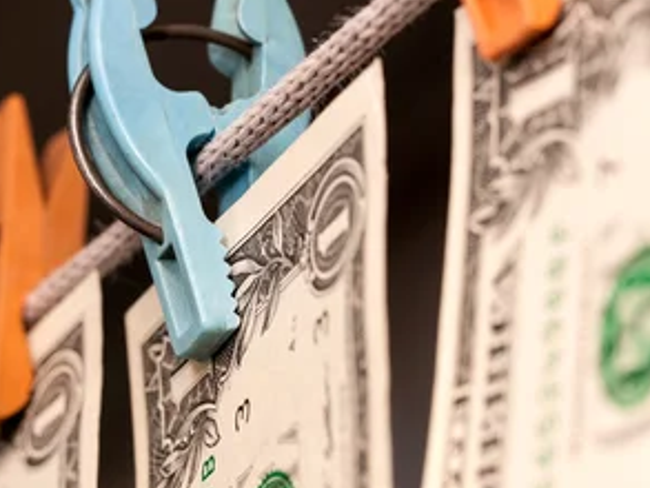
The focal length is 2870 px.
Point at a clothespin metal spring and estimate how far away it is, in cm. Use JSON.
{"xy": [85, 103], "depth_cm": 32.4}
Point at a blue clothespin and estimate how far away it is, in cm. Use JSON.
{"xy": [160, 114], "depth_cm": 32.1}
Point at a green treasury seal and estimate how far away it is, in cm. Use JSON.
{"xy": [640, 324], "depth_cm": 26.3}
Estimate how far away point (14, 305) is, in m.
0.357
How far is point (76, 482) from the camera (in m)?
0.335
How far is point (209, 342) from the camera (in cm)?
31.2
